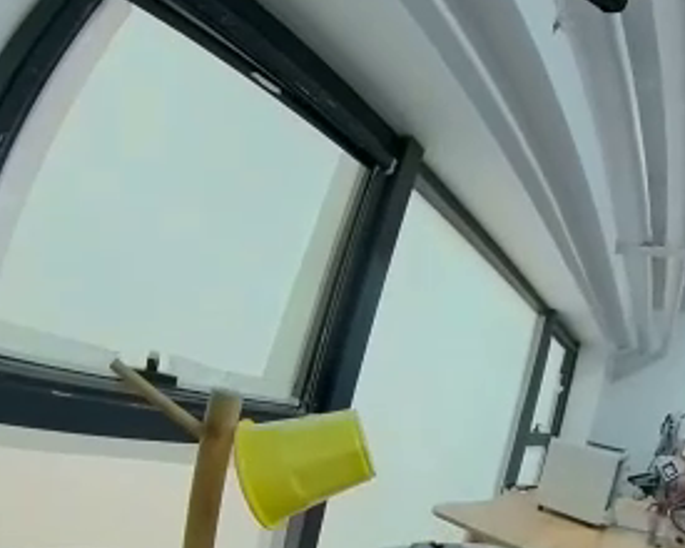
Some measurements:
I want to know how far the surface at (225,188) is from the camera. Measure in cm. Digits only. 88.8
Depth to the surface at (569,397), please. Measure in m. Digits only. 2.732
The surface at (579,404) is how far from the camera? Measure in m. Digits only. 2.655
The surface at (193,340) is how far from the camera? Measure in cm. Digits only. 85.1
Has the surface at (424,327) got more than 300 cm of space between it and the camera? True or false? false
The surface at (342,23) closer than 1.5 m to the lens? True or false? true
